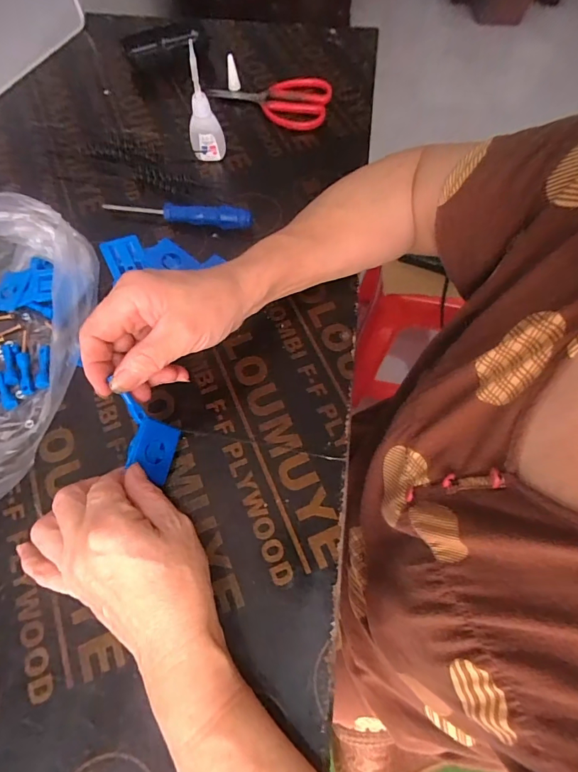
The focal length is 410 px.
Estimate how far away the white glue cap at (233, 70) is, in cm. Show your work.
Edge pixels: (231, 53), (234, 92)
True size across the line of sight ≈ 4.7 cm
Size in the image = sqrt((234 - 231)^2 + (92 - 53)^2) = 39 px
Distance from the camera = focal length * true size / size in the image = 410 * 4.7 / 39 = 49.4 cm
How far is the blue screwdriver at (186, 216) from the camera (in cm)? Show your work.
Edge pixels: (105, 210), (249, 212)
True size across the line of sight ≈ 14.5 cm
Size in the image = sqrt((249 - 105)^2 + (212 - 210)^2) = 144 px
Distance from the camera = focal length * true size / size in the image = 410 * 14.5 / 144 = 41.3 cm
